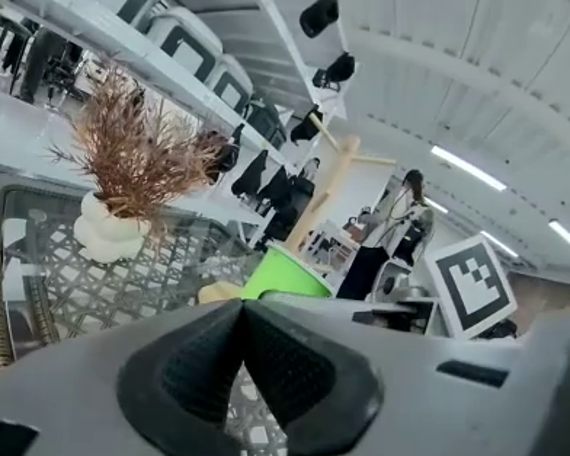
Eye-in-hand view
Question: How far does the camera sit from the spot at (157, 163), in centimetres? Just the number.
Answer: 21.0

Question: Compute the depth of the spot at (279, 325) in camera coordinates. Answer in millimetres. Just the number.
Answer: 90

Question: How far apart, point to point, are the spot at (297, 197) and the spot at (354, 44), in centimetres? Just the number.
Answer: 195.7

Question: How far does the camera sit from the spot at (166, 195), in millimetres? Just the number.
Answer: 251

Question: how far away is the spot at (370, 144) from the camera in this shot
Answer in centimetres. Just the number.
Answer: 480.8

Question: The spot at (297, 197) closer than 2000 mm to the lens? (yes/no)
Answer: no

